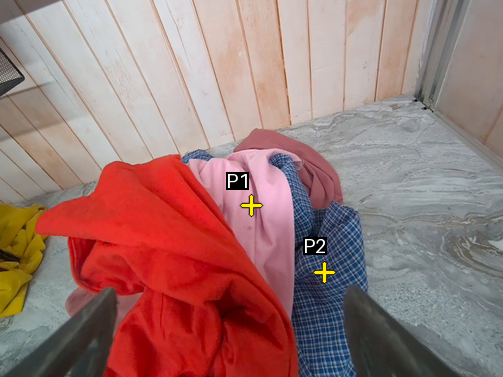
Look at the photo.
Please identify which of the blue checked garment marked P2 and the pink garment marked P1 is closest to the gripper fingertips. The blue checked garment is nearest.
